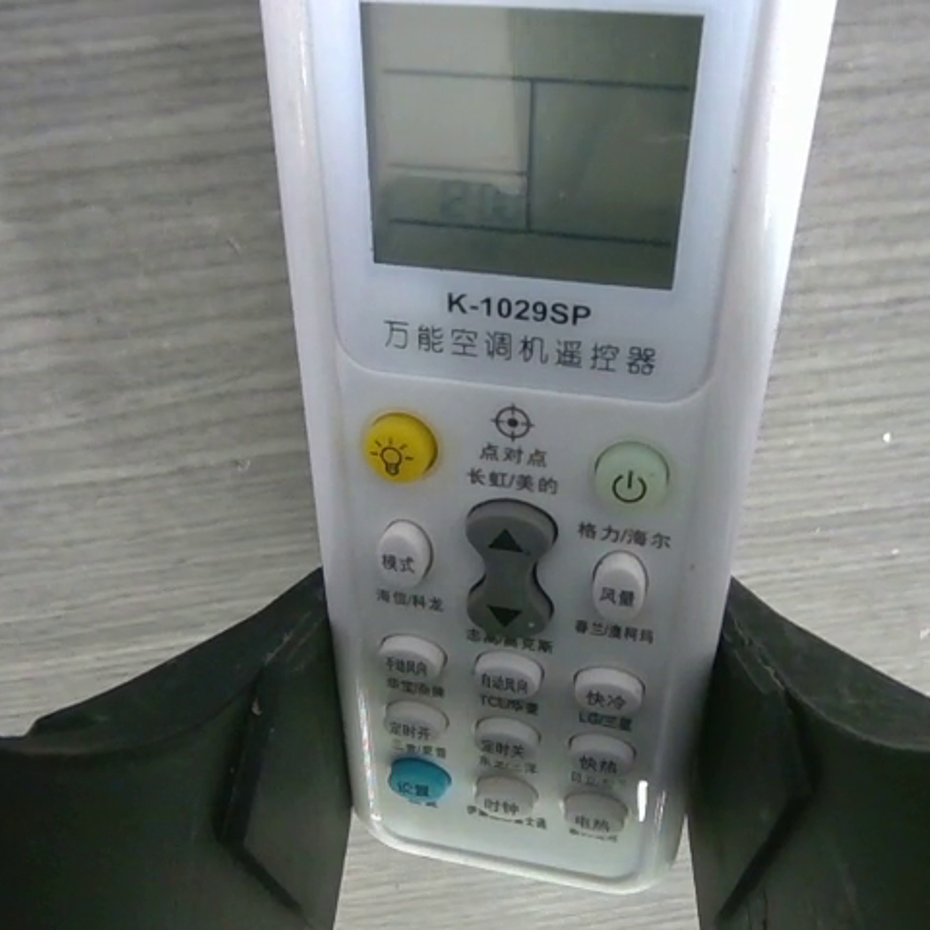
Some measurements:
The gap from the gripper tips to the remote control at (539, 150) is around 3.6 in.
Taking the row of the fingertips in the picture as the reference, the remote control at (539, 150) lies above it.
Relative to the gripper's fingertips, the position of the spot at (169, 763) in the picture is lower.
